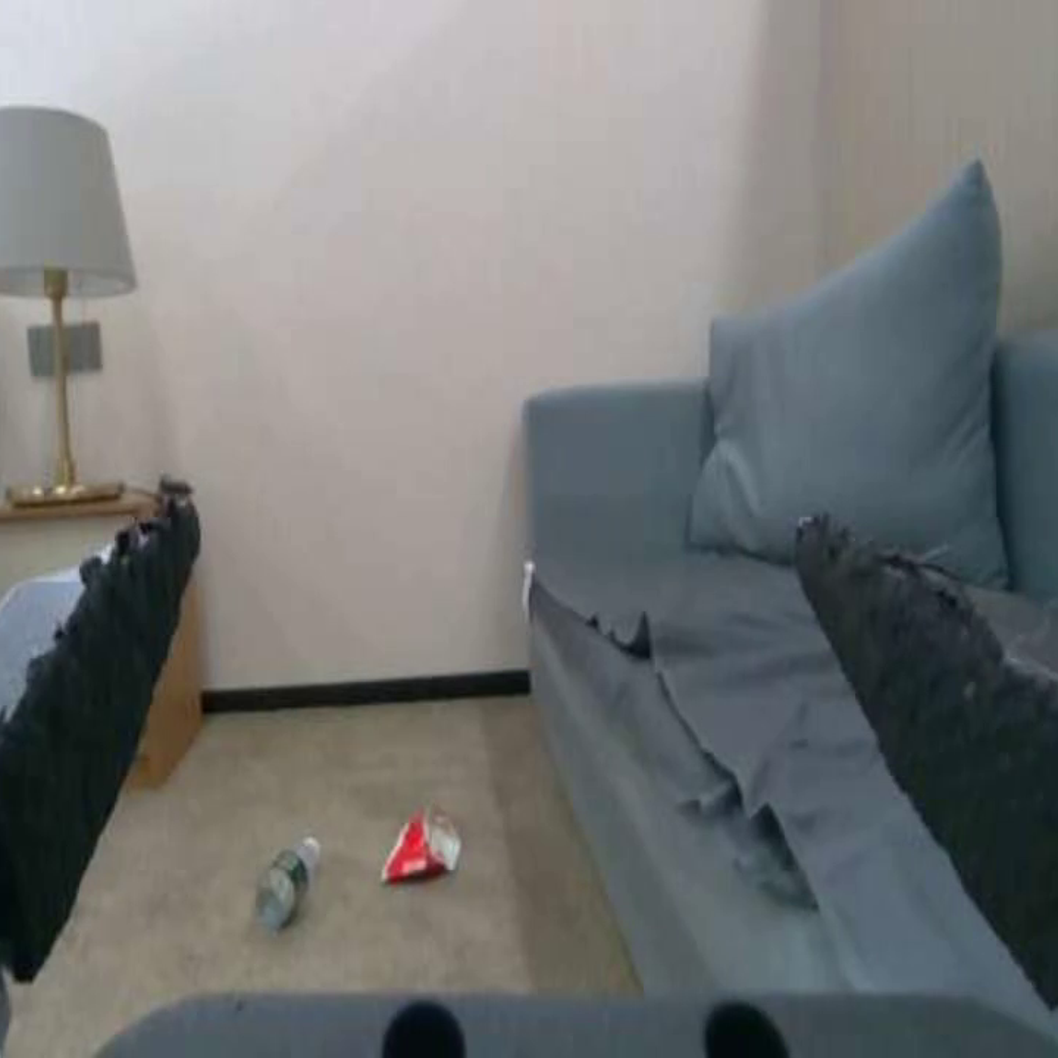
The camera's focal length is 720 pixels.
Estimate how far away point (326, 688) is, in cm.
185.0
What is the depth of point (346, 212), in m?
1.775
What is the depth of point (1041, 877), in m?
0.076
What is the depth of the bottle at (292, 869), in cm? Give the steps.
Actual size: about 14.8 cm
Edges: (264, 926), (309, 836)
Size in pixels = sqrt((309 - 264)^2 + (926 - 836)^2) = 101 px
Distance from the camera = focal length * actual size / size in pixels = 720 * 14.8 / 101 = 105.5 cm
